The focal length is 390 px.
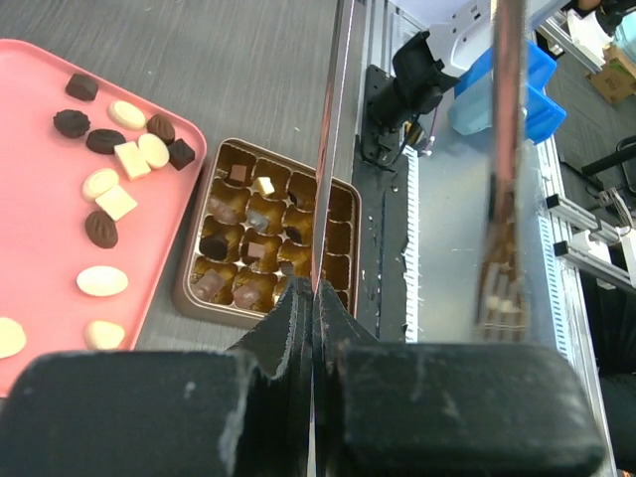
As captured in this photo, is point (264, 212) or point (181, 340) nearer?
point (181, 340)

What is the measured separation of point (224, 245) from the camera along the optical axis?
0.407 meters

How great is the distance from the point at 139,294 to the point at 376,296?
28.9cm

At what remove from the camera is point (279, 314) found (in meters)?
0.105

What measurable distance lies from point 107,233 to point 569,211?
898 mm

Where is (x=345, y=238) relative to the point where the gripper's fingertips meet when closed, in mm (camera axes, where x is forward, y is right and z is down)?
(319, 35, -20)

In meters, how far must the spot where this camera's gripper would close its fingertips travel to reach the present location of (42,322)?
0.289

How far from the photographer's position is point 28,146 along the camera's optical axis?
35.8 centimetres

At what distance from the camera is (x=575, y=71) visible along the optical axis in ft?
12.700

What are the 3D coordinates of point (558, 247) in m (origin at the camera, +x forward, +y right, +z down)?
(0.800, 0.496, 0.015)

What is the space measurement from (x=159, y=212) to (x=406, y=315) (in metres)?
0.341

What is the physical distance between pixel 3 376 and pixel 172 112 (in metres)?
0.293

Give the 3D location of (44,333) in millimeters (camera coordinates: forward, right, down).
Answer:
(320, -228, 77)

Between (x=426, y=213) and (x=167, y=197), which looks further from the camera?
(x=426, y=213)

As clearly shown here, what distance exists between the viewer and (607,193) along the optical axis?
318.3 cm

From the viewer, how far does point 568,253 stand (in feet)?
2.586

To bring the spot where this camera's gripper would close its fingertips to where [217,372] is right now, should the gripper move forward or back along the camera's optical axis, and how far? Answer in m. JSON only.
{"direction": "back", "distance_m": 0.116}

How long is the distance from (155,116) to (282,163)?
0.480 ft

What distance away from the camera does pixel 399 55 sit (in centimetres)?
53.6

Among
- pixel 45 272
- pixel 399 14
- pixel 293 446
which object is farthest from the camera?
pixel 399 14

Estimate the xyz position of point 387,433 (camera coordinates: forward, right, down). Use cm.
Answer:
(3.0, 0.5, 1.5)

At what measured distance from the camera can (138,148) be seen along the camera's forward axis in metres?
0.398

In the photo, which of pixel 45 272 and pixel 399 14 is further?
pixel 399 14

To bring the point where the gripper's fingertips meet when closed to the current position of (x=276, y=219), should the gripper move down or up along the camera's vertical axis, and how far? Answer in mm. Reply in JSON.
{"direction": "up", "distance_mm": 43}

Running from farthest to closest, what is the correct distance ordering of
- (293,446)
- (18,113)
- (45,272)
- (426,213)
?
(426,213) → (18,113) → (45,272) → (293,446)

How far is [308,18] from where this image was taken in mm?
635

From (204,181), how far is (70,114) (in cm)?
13.9
